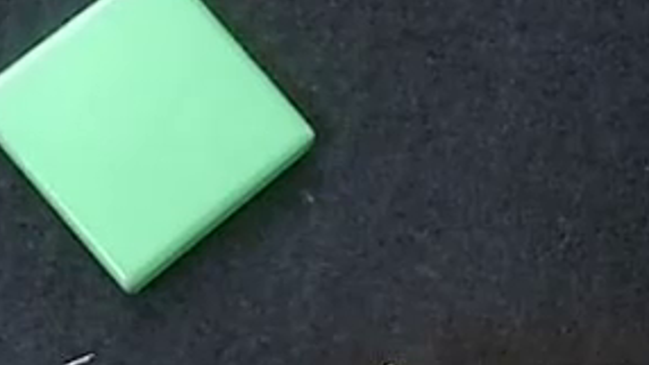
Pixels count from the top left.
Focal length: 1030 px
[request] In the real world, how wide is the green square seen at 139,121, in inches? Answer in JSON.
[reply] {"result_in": 1.3}
